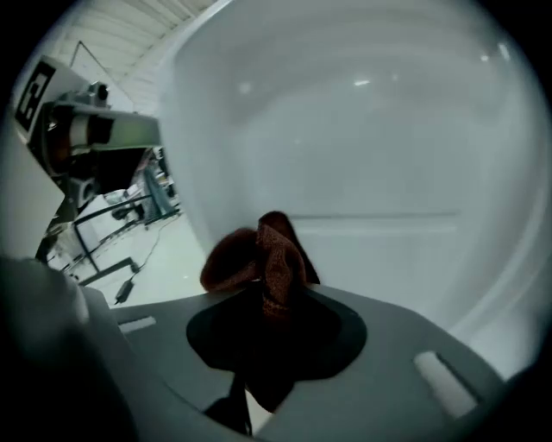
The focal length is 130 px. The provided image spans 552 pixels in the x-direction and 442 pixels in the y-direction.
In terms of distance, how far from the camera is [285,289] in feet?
0.288

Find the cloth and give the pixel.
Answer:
[263, 259]
